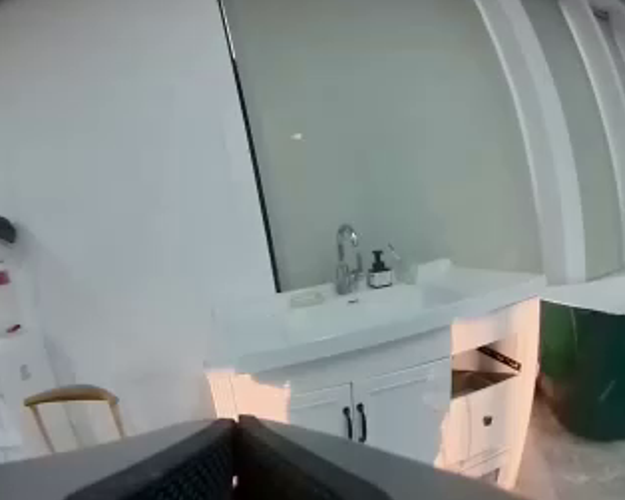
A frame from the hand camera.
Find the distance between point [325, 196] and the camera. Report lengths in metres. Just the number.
1.348

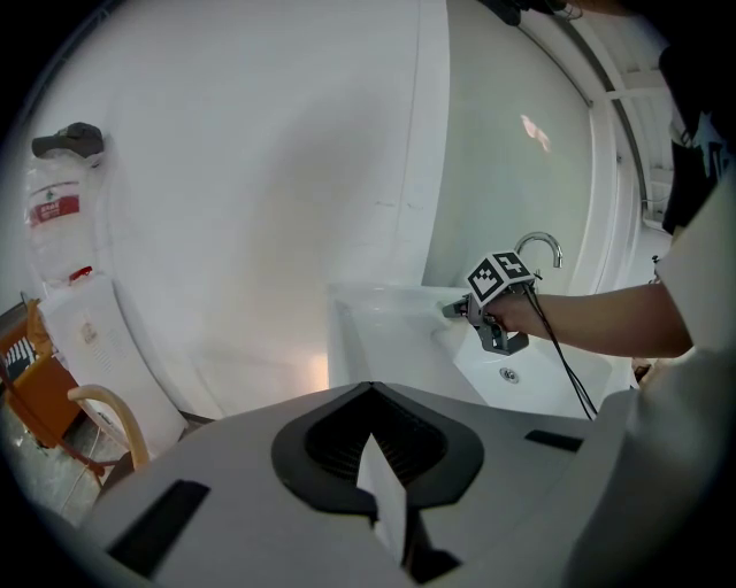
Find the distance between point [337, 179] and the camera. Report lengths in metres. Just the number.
0.326

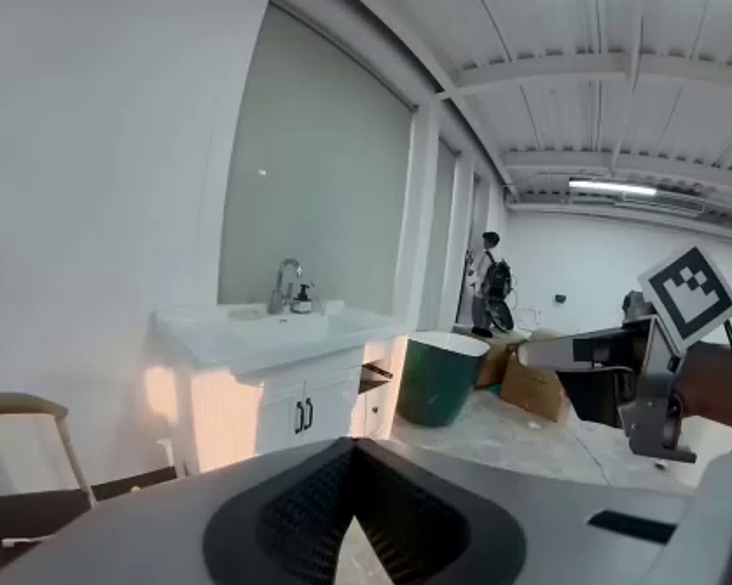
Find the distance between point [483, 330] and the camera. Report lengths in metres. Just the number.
2.704

